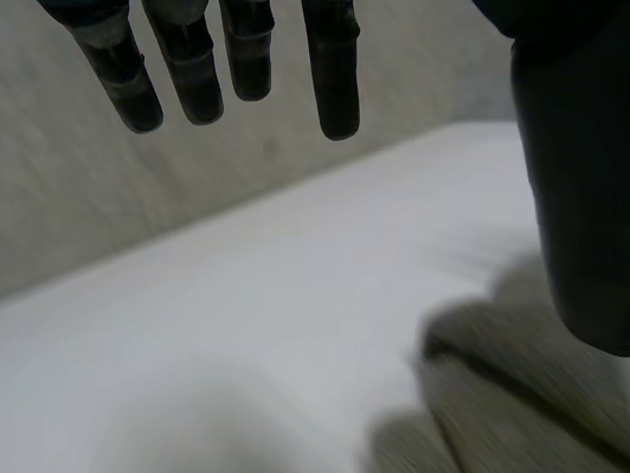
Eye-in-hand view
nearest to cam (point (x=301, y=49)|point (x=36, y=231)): point (x=36, y=231)
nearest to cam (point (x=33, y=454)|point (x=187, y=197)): point (x=33, y=454)
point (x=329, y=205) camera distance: 0.655 m
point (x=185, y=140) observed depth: 0.680 m
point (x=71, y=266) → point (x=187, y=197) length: 0.180 m
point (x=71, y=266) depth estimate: 0.628 m
